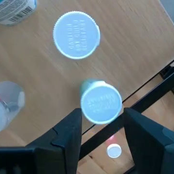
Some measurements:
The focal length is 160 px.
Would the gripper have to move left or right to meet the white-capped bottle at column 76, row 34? left
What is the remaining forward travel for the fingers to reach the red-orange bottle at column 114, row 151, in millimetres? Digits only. 134
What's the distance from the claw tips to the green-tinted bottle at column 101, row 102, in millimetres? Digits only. 13
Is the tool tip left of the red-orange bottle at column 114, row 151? Yes.
